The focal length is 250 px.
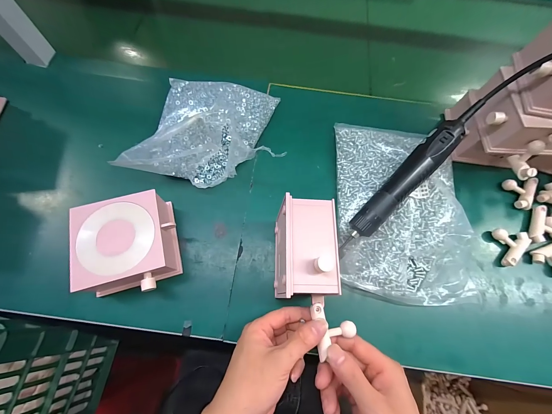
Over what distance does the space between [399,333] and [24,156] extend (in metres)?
0.606

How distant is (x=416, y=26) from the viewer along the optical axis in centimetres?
66.9

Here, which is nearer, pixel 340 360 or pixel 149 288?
pixel 340 360

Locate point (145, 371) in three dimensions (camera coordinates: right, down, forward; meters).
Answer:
(-0.326, 0.413, 0.615)

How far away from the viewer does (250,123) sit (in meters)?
0.387

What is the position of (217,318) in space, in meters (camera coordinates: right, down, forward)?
(-0.077, 0.146, 0.319)

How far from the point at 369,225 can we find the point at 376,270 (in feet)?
0.225

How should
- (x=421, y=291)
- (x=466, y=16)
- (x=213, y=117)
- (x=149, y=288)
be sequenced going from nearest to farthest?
(x=149, y=288)
(x=421, y=291)
(x=213, y=117)
(x=466, y=16)

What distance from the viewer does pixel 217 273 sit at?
1.115ft

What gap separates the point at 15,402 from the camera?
0.331 metres

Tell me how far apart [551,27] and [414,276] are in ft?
1.157

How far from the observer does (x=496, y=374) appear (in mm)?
313

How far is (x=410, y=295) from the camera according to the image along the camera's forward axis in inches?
12.72

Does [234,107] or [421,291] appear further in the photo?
[234,107]

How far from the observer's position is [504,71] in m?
0.334

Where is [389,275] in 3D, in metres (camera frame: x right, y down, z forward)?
(0.159, 0.095, 0.341)

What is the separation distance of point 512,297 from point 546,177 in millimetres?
224

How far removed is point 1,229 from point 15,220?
21 millimetres

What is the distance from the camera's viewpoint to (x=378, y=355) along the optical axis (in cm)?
25.9

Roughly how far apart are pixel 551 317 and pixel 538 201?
174mm

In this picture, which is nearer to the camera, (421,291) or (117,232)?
(117,232)

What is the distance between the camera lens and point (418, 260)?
1.143ft

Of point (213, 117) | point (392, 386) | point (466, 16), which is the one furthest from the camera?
point (466, 16)
